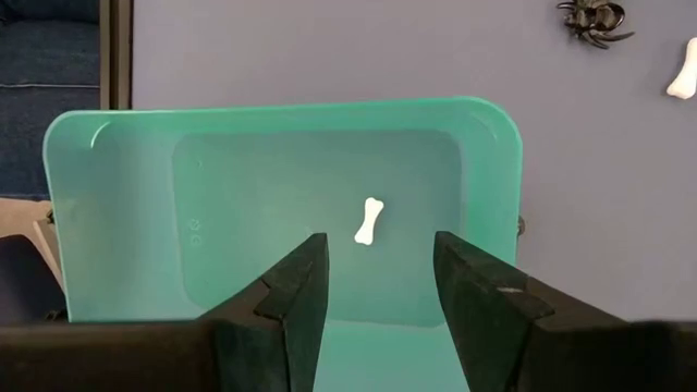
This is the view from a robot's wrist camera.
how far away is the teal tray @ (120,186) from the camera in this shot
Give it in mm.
192

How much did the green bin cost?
I can't tell its price from the photo.

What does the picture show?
A gripper's dark jaws are over a green plastic bin holding a small white bone, with a dark toy spider and another white bone on the grey surface nearby.

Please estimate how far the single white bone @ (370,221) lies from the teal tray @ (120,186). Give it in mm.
137

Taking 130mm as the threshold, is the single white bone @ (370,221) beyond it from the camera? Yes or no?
Yes.

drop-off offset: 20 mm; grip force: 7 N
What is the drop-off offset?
20 mm

